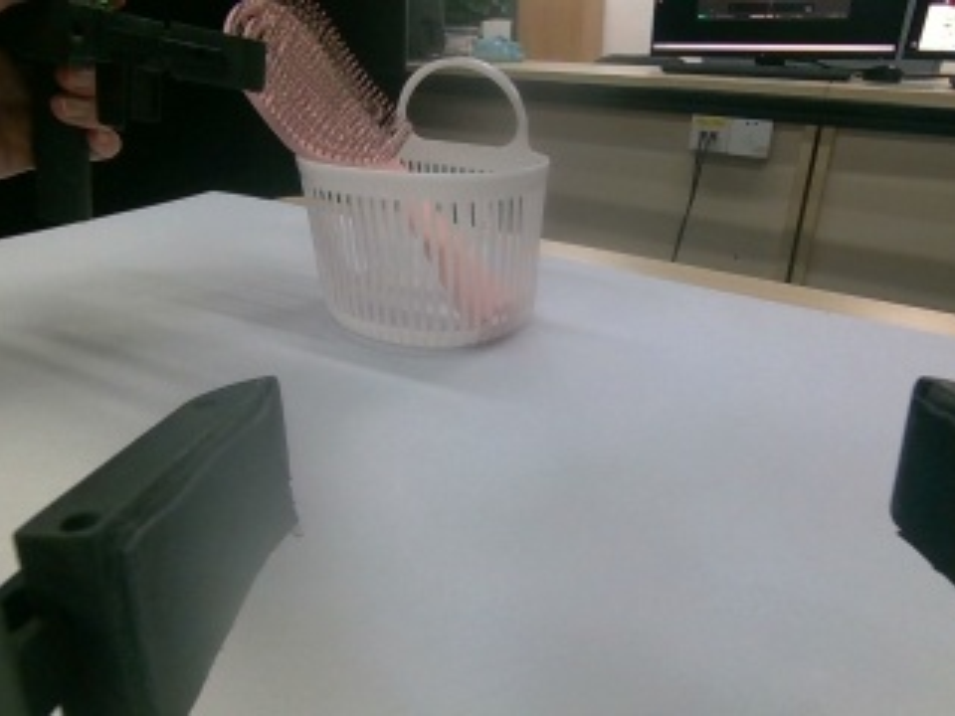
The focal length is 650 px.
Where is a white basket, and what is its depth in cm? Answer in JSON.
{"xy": [428, 225], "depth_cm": 31.3}
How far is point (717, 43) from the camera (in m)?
1.68
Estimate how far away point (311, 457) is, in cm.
26.4
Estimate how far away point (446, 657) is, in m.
0.18
